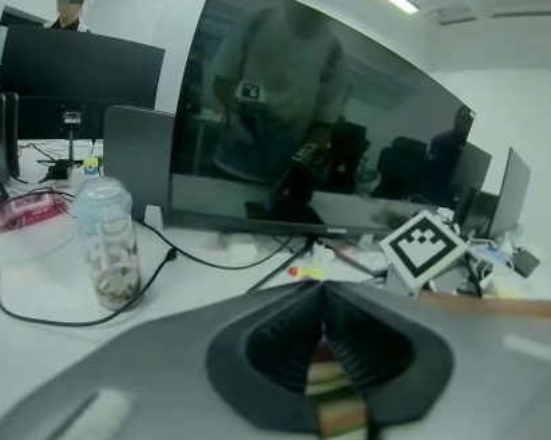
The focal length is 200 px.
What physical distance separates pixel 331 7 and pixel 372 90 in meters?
3.118

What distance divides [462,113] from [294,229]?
0.485m

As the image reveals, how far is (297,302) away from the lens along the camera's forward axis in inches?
3.67

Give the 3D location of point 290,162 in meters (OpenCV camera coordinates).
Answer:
(0.023, -0.091, 0.311)

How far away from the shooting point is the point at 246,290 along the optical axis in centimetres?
37.0

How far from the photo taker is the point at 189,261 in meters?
0.402

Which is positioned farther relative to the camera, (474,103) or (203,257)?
(474,103)

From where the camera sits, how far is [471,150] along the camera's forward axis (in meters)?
0.694

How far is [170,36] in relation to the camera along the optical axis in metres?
1.831

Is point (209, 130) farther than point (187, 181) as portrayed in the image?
No

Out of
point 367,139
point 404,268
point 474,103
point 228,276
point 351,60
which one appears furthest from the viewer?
point 474,103

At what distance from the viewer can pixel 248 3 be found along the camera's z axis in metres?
0.178

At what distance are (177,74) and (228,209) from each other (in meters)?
2.772

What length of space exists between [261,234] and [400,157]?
37.1cm

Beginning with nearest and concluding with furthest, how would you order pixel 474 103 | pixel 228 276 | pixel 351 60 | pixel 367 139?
pixel 351 60
pixel 367 139
pixel 228 276
pixel 474 103

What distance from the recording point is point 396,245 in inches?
7.14

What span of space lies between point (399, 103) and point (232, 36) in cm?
30.2

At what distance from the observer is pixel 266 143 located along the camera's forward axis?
0.949 feet

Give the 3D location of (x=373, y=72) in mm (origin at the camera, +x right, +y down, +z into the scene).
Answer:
(154, -240, 246)

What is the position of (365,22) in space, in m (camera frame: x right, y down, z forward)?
(1.202, -2.875, 1.856)

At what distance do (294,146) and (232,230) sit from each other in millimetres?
263

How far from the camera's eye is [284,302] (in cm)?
8.9
